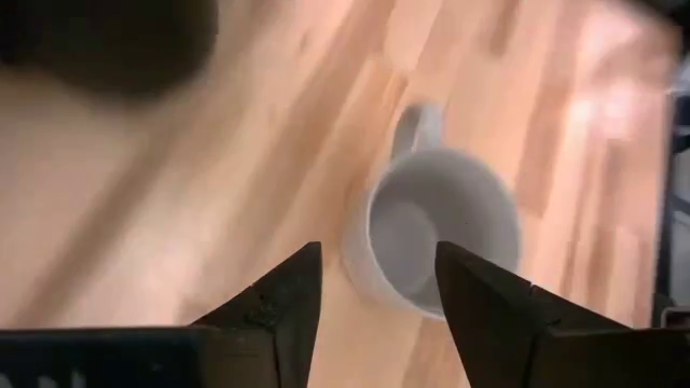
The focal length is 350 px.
Straight-line distance, the spot at (284, 109) to the mug at (442, 231): 17.3 centimeters.
Seen from the camera, the spot at (416, 197) lies at a depth of 29.9 centimeters.
In terms of distance to the camera, between the spot at (573, 285) and the spot at (606, 88) the larger belongs to the spot at (606, 88).
